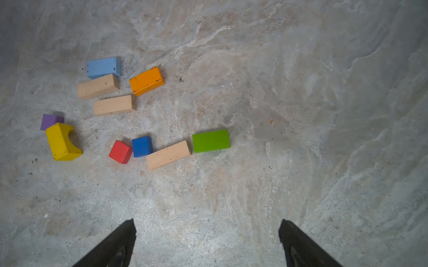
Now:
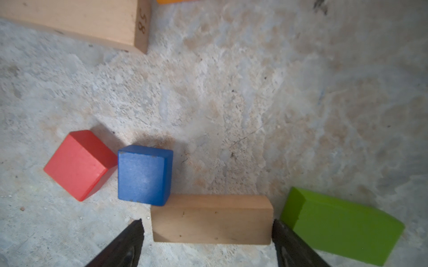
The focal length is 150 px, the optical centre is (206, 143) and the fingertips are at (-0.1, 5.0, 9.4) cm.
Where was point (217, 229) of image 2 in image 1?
[170, 156]
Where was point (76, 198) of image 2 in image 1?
[121, 163]
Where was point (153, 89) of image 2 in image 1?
[140, 119]
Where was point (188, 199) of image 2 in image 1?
[159, 151]
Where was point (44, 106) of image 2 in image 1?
[106, 138]
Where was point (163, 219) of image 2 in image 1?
[151, 159]
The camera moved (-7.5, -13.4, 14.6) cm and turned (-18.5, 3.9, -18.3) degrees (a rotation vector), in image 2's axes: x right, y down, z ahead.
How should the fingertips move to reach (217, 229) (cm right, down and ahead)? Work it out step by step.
Match in image 1: (170, 156)
Lens distortion: small
With the camera's turn undone = (170, 156) rotated by (18.5, -3.9, 18.3) degrees = (163, 93)
Shift in y = 93 - 229 = -136 px
Pixels from centre = 93 - 143 = -50 px
Depth = (focal length * move down - pixels from centre * move ahead) / shift = (150 * (-13.4) - (-50) * 14.6) / (-136) = (-2010 - (-730)) / (-136) = -1280 / (-136) = 9.4 cm
Right of the camera ~ 0.7 cm
Down from the camera ~ 5.0 cm
From the fingertips = (right, down, depth) - fingertips = (0.7, 5.0, 9.4) - (-0.1, 5.0, 9.4) = (0.8, 0.0, 0.0) cm
If I closed now, would that point be between the fingertips? yes
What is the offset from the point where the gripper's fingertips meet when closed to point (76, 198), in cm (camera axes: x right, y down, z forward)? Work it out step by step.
Match in image 1: (121, 163)
Lens distortion: small
With the camera's turn undone = (121, 163) rotated by (18.5, -3.9, 18.3) degrees = (109, 83)
Shift in y = 83 - 198 = -115 px
Pixels from centre = 83 - 143 = -60 px
Depth = (focal length * move down - pixels from centre * move ahead) / shift = (150 * (-13.4) - (-60) * 14.6) / (-115) = (-2010 - (-876)) / (-115) = -1134 / (-115) = 9.9 cm
Right of the camera ~ -8.6 cm
Down from the camera ~ 3.3 cm
From the fingertips = (right, down, depth) - fingertips = (-8.6, 3.3, 9.9) - (-0.1, 5.0, 9.4) = (-8.5, -1.7, 0.5) cm
If I closed now, would that point be between the fingertips? no
